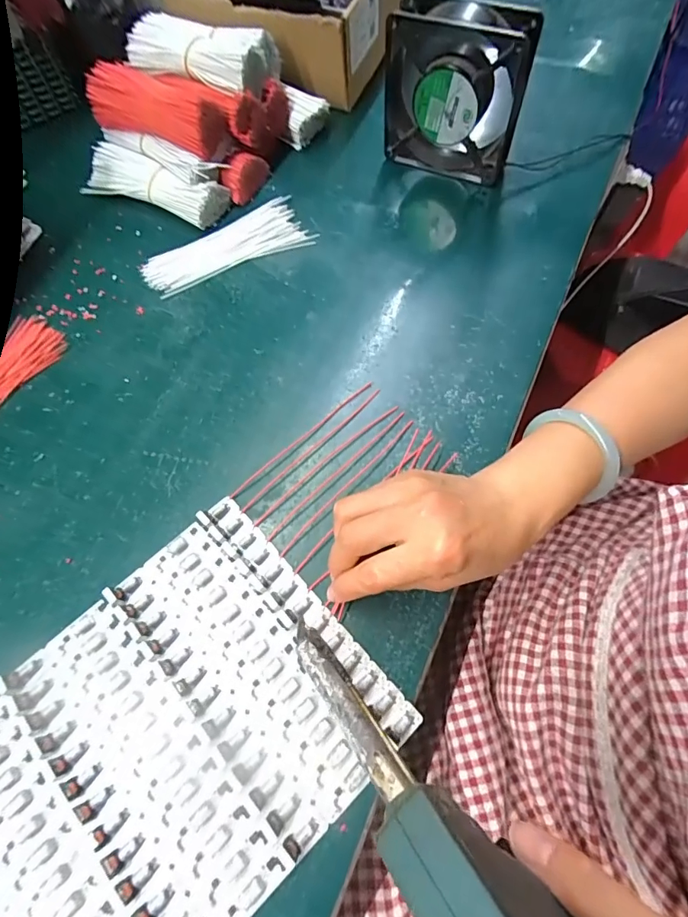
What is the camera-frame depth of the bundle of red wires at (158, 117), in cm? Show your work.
Edge pixels: (86, 88), (230, 135)
Real size across the line of sight ≈ 14.8 cm
Size in pixels = √((230 − 86)² + (135 − 88)²) = 151 px
Focal length ≈ 450 px
Depth = focal length × real size / size in pixels = 450 × 14.8 / 151 = 44.1 cm
